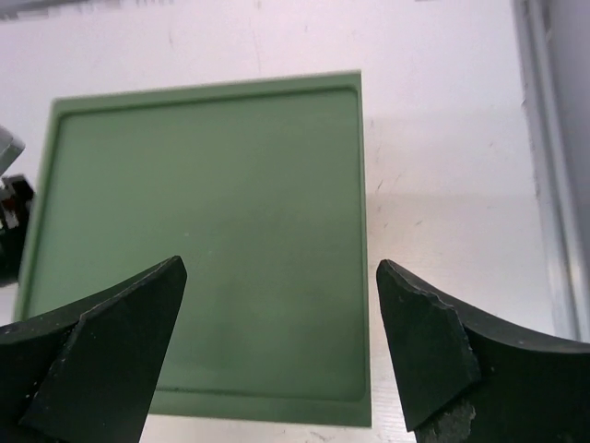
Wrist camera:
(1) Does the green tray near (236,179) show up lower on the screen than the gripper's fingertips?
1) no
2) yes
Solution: 1
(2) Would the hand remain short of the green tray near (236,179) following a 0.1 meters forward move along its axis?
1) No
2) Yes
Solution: 1
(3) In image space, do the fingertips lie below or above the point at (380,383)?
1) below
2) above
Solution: 2
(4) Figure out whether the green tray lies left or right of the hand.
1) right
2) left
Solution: 2
